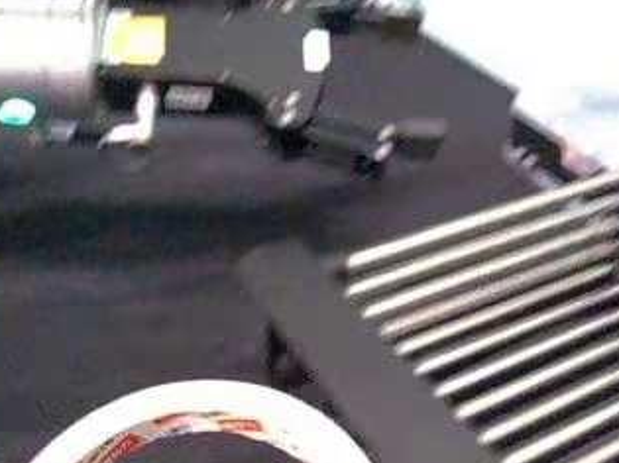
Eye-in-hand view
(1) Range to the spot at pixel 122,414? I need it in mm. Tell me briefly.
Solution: The estimated depth of the spot at pixel 122,414 from the camera is 183 millimetres.
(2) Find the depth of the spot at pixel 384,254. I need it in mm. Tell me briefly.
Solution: The depth of the spot at pixel 384,254 is 327 millimetres.
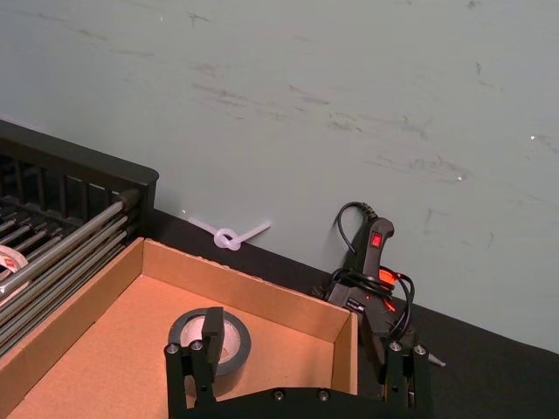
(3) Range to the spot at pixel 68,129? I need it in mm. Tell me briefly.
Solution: The estimated depth of the spot at pixel 68,129 from the camera is 409 millimetres.
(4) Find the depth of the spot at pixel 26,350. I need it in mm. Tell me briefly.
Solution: The depth of the spot at pixel 26,350 is 200 millimetres.
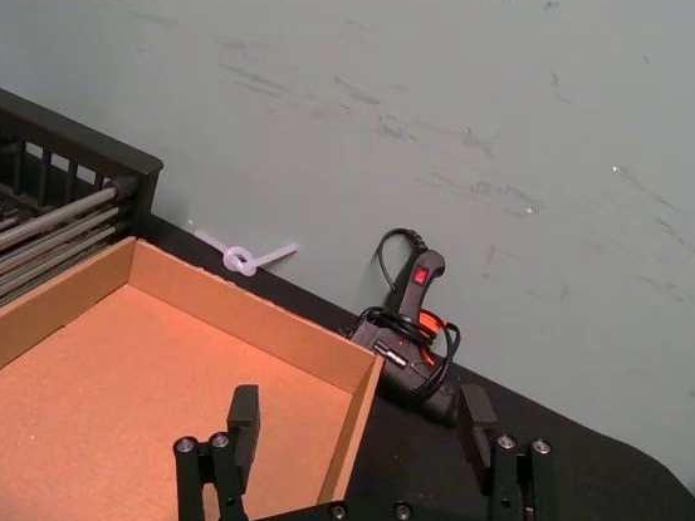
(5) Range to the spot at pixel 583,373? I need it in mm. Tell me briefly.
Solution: The estimated depth of the spot at pixel 583,373 from the camera is 403 millimetres.
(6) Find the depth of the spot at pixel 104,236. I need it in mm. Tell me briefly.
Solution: The depth of the spot at pixel 104,236 is 341 millimetres.
